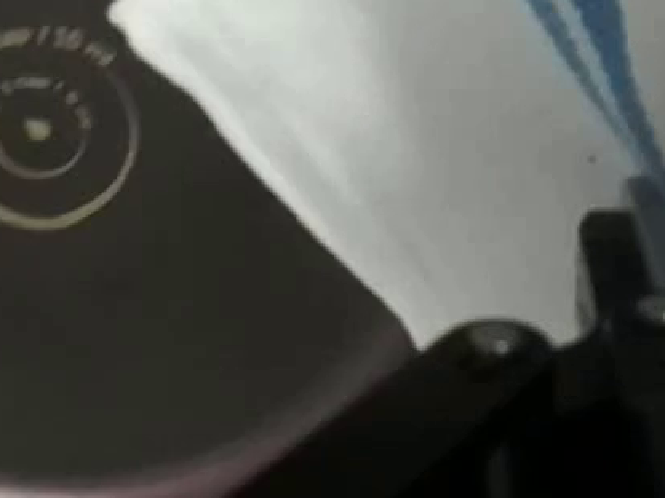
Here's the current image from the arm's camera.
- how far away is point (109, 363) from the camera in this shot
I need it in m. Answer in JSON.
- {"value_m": 0.38}
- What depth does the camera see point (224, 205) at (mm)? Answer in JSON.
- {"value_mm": 361}
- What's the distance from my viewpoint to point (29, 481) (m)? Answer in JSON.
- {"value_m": 0.40}
